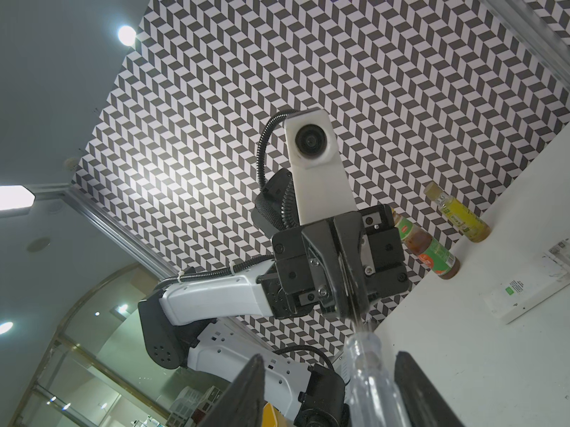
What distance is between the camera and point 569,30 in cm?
41.0

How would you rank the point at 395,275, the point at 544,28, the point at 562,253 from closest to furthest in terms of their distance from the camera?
1. the point at 395,275
2. the point at 562,253
3. the point at 544,28

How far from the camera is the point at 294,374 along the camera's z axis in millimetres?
372

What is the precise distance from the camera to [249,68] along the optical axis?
24.65 inches

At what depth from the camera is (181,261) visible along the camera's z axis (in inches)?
30.81

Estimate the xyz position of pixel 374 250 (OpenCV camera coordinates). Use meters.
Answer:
(0.068, 0.026, 0.167)

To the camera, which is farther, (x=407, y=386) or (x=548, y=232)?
(x=548, y=232)

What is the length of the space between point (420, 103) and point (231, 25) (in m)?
0.491

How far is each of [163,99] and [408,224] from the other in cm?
68.0

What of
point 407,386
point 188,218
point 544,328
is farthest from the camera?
point 188,218

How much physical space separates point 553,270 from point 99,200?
1049 millimetres

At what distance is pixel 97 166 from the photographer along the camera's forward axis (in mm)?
785

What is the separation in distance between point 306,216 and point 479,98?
60.7 centimetres

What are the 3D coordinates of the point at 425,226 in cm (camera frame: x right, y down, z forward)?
(37.8, 3.4, 58.6)

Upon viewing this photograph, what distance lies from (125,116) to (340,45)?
0.592 metres

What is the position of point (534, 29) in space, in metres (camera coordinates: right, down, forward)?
(0.534, -0.378, 0.446)

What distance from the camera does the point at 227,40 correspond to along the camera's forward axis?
0.628m

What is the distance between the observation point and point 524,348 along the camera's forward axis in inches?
9.54

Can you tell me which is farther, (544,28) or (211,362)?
(544,28)

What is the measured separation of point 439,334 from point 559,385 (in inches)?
7.73

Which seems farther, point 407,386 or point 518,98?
point 518,98

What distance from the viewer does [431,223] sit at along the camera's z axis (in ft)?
1.912

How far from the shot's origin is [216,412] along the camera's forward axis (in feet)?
0.215
